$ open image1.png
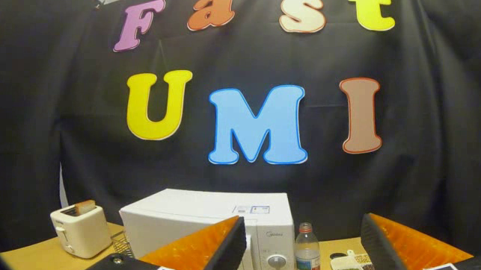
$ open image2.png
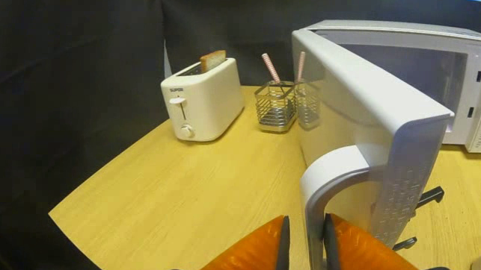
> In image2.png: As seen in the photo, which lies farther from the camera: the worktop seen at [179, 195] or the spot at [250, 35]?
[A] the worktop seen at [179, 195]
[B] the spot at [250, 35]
[B] the spot at [250, 35]
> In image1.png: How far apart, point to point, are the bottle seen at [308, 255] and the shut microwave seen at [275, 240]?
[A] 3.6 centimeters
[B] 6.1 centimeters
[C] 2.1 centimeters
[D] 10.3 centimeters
[D] 10.3 centimeters
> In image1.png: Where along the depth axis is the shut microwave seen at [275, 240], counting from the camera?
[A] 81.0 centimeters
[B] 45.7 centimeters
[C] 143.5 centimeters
[B] 45.7 centimeters
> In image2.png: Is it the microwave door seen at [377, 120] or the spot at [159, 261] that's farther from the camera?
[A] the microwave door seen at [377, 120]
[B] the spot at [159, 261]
[B] the spot at [159, 261]
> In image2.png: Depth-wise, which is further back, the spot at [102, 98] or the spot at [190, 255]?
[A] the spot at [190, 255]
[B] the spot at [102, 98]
[B] the spot at [102, 98]
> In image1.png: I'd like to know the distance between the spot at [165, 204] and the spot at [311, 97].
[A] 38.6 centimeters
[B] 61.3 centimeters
[B] 61.3 centimeters
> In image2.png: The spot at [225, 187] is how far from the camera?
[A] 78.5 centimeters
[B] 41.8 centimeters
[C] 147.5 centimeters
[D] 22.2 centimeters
[B] 41.8 centimeters
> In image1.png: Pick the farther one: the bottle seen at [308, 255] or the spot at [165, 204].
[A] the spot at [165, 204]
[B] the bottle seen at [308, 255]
[A] the spot at [165, 204]
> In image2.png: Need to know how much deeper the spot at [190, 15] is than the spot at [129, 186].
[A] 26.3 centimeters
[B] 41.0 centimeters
[B] 41.0 centimeters
